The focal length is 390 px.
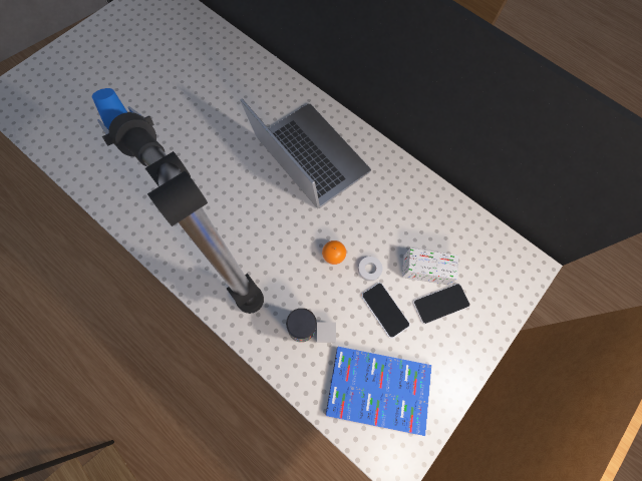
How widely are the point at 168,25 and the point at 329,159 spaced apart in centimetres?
77.2

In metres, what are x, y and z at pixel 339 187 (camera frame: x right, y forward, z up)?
(0.056, 1.166, 0.158)

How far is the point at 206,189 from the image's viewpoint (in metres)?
1.16

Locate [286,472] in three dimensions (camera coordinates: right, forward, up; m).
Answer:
(-0.143, 1.600, -0.958)

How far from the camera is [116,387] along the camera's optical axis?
1.68 metres

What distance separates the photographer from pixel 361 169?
119.0 centimetres

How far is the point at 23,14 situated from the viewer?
83.27 inches

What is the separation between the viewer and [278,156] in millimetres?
1118

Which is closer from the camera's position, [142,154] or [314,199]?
[142,154]

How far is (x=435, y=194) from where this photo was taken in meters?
1.19

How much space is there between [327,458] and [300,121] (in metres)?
1.35

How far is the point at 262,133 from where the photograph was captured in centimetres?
108.6

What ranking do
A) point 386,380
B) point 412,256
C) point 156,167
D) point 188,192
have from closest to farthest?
point 188,192 < point 156,167 < point 386,380 < point 412,256

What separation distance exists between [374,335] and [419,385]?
16.5 centimetres

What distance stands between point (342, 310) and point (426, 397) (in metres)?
0.30

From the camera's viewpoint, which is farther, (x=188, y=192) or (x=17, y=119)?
(x=17, y=119)

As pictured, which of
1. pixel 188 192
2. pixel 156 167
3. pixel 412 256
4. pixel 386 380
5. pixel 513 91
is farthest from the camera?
pixel 412 256

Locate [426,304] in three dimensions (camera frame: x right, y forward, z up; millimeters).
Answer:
(291, 1065, -175)

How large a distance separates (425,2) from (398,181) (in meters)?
0.49

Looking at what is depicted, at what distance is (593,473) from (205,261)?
101.9cm

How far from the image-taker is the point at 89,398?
165.9 cm

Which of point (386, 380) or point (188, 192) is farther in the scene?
point (386, 380)

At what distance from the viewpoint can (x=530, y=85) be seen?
80.9 cm
